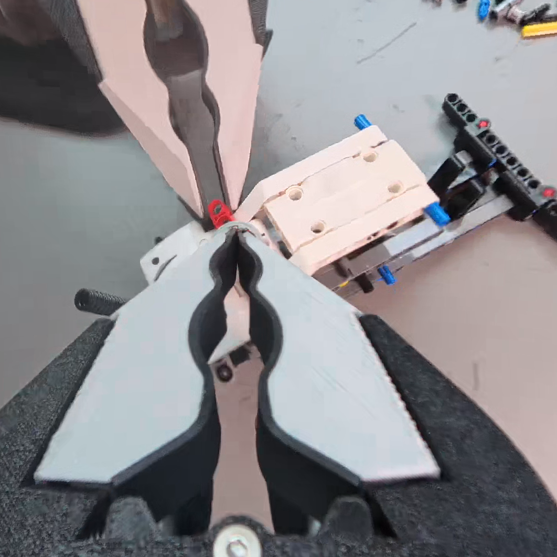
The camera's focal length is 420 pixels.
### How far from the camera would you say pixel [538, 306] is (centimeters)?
21.7 cm.

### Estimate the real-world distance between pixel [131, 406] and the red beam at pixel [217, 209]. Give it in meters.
0.110 m.

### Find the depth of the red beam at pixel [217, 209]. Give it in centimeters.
17.0 cm.

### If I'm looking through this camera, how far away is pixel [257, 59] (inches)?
6.4 in.

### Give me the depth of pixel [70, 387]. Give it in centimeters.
7.5 cm.

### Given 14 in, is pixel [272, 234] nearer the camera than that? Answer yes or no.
Yes.

